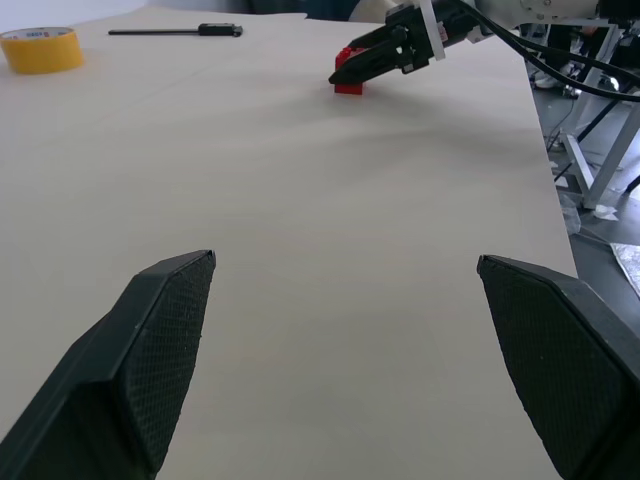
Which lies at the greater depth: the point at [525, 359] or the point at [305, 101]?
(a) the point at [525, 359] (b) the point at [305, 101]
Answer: b
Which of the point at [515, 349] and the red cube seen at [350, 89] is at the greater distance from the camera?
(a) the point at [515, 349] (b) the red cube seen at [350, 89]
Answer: b
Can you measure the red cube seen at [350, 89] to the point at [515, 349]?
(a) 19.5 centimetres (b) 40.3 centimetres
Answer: b
